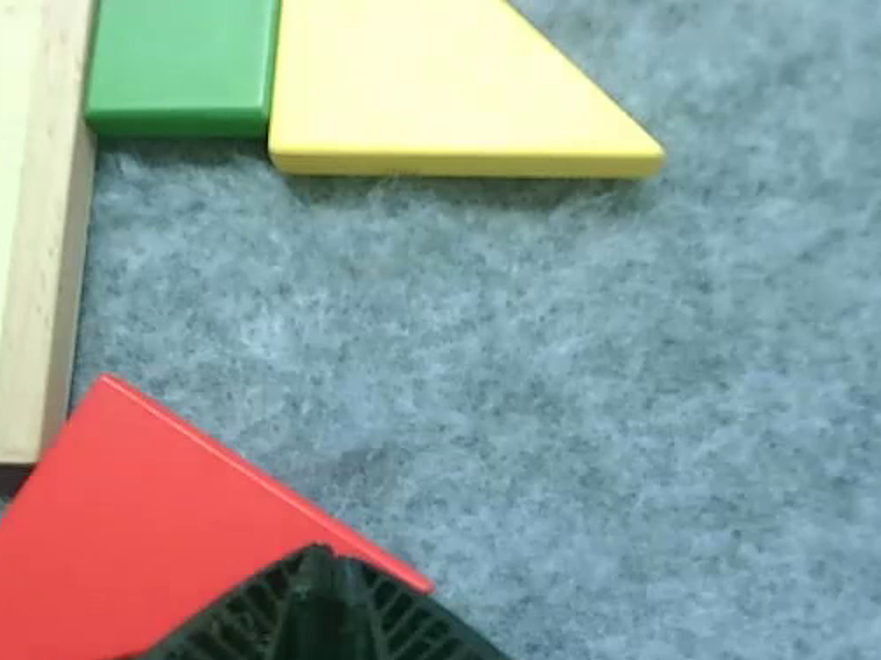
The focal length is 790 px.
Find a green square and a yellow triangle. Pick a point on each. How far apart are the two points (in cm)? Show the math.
Green square: at (181, 69), depth ≈ 14.0 cm
Yellow triangle: at (387, 86), depth ≈ 13.6 cm
Offset across the image ≈ 3.7 cm
Depth offset = 14.0 − 13.6 = 0.4 cm
Straight-line distance = √(offset across the image² + depth offset²) = √(3.7² + 0.4²) = 3.7 cm
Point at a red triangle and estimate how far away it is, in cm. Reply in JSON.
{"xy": [142, 520], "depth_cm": 12.8}
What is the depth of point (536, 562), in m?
0.131
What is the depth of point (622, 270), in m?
0.137
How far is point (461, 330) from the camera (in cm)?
13.8
